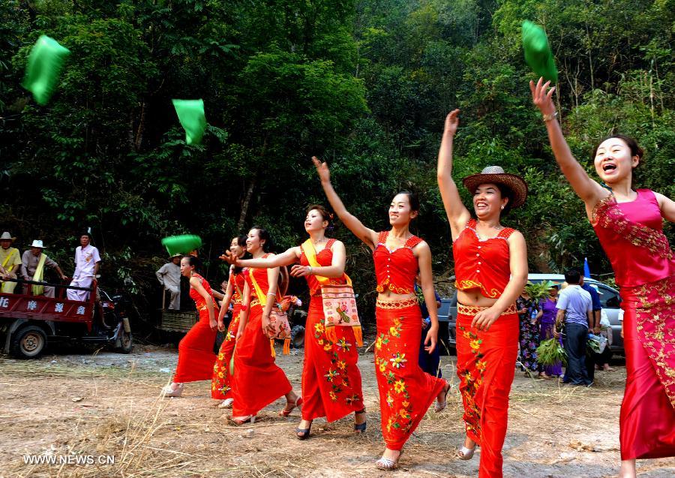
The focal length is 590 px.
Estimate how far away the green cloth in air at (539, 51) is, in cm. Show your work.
Opposite edges: (527, 20), (546, 80)
Actual span ≈ 35.7 cm
Apparent span = √((546 − 527)² + (80 − 20)²) = 63 px
Depth = focal length × actual span ÷ apparent span = 590 × 35.7 ÷ 63 = 334.3 cm
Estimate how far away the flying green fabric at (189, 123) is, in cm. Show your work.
Opposite edges: (180, 99), (196, 144)
Actual span ≈ 36.9 cm
Apparent span = √((196 − 180)² + (144 − 99)²) = 48 px
Depth = focal length × actual span ÷ apparent span = 590 × 36.9 ÷ 48 = 453.6 cm
